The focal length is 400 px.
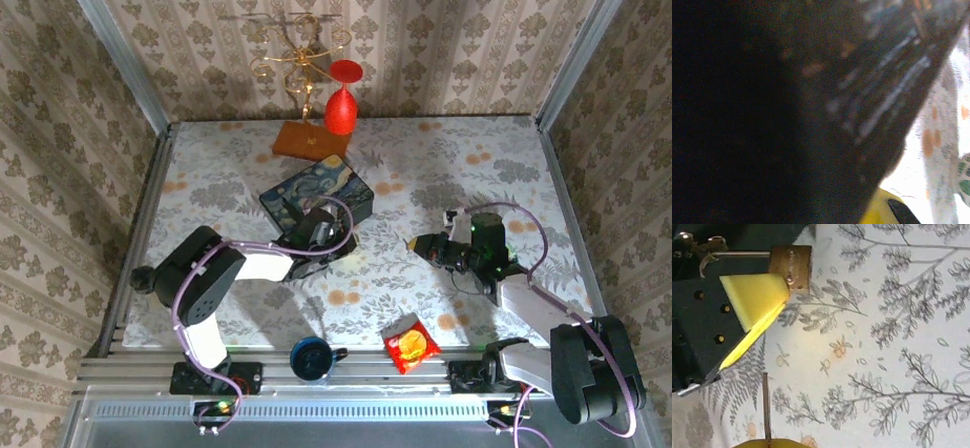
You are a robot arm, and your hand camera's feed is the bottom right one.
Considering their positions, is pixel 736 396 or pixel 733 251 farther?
pixel 736 396

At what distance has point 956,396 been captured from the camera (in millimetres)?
182

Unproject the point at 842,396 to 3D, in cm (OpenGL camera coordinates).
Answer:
(1.2, -3.4, -23.7)

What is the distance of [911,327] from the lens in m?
0.201

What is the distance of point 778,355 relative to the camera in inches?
11.51

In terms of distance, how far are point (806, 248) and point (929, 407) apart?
116 mm

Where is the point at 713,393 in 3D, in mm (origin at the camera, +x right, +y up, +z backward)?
(-105, -56, -379)

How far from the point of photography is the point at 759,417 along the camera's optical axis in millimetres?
308

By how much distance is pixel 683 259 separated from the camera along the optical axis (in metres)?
0.244

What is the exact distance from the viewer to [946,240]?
0.187 m

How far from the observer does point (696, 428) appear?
407 millimetres

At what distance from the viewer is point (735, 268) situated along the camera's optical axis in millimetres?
265

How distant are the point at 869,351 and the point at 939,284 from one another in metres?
0.054

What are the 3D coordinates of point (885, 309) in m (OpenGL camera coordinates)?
(0.033, 0.014, -0.214)

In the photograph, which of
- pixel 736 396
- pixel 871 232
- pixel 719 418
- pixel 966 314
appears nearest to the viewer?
pixel 966 314

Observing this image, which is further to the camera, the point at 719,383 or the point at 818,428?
the point at 719,383

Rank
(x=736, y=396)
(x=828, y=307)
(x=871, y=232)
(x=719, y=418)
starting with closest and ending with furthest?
(x=871, y=232) → (x=828, y=307) → (x=736, y=396) → (x=719, y=418)

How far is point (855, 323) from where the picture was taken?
0.759 ft

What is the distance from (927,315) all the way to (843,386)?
68 mm

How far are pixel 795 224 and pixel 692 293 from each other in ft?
0.312

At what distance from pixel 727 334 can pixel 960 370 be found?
11.3cm

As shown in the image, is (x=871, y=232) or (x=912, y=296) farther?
(x=871, y=232)
